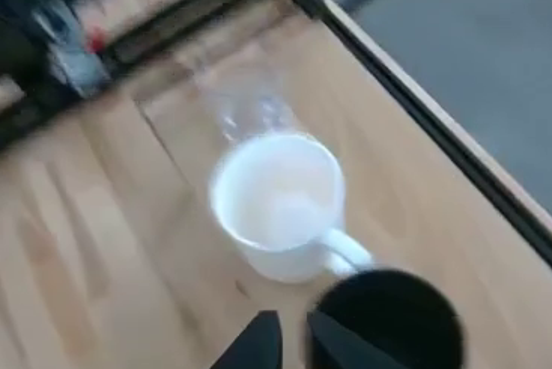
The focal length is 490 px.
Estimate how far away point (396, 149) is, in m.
0.563
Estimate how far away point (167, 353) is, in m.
0.546
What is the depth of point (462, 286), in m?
0.491
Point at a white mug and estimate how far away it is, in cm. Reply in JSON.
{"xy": [277, 189], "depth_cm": 36.8}
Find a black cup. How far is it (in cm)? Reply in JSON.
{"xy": [384, 303], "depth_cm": 25.9}
